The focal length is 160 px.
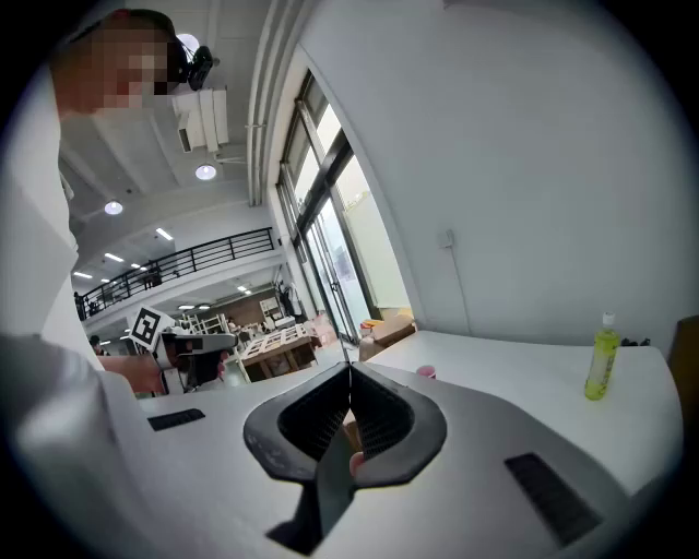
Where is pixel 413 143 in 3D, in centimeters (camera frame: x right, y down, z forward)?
(32.9, -72.7, 69.3)

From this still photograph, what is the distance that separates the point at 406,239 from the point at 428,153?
0.490m

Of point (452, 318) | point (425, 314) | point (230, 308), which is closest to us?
point (452, 318)

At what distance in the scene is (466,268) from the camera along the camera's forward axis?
0.698 meters

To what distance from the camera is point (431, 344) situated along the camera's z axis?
75.8 cm

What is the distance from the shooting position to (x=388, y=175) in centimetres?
90.9

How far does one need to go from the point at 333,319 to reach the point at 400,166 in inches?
114.54

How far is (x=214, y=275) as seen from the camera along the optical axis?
409.6 centimetres

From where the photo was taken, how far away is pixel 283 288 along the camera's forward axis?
4319 mm

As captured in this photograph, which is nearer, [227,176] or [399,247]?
[399,247]

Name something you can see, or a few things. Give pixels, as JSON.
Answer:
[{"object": "cup", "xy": [425, 373]}]

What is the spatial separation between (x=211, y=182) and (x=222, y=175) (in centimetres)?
55.2

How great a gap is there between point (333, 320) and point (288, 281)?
6.758 ft

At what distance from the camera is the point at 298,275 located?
4.233 m

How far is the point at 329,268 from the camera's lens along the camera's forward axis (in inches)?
106.57

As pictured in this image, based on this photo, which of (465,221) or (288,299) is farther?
(288,299)

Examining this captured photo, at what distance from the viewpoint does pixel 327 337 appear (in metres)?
3.227

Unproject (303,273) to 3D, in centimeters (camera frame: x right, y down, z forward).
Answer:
(-127.1, -20.5, 427.9)
